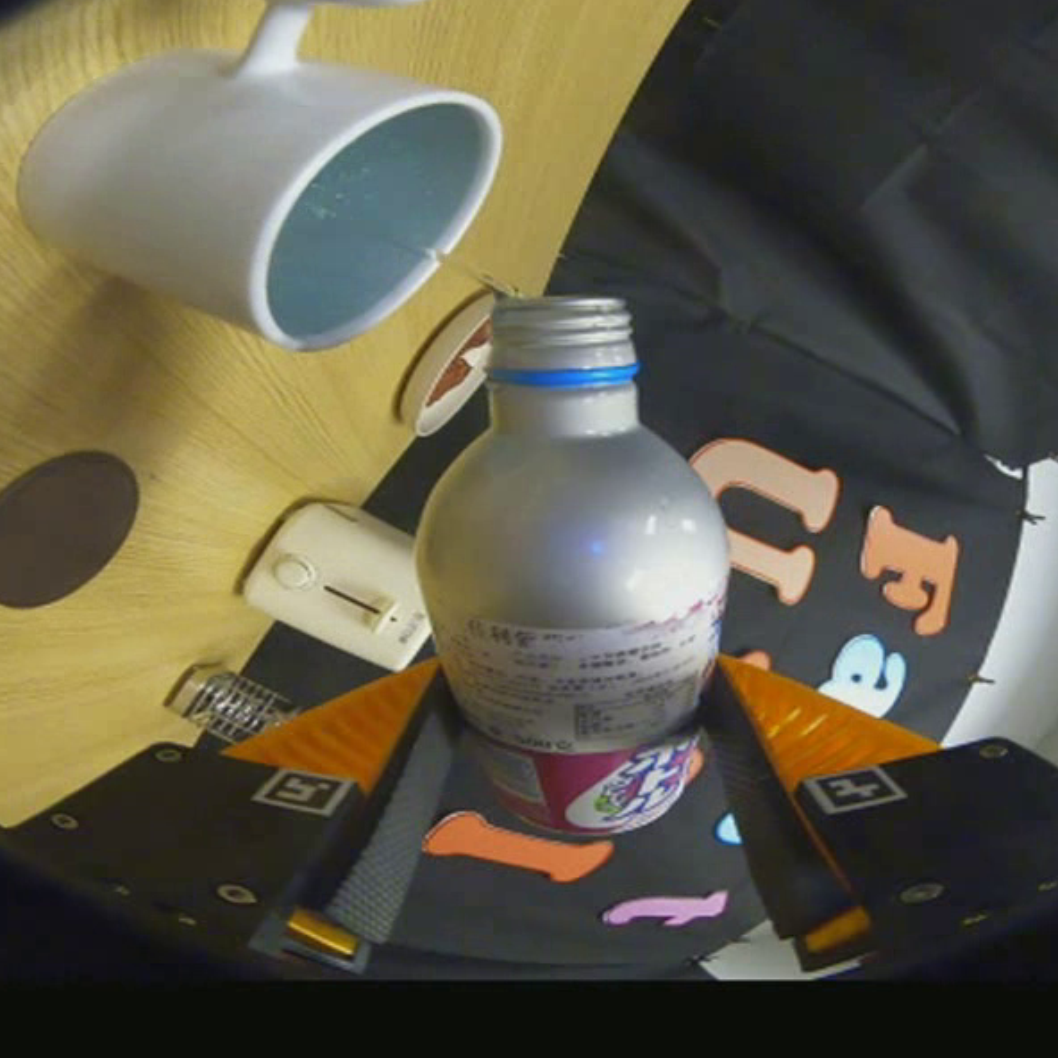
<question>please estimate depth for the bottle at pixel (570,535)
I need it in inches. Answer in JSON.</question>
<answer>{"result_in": 3.7}</answer>
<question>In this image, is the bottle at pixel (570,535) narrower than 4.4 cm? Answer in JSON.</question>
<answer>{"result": false}</answer>
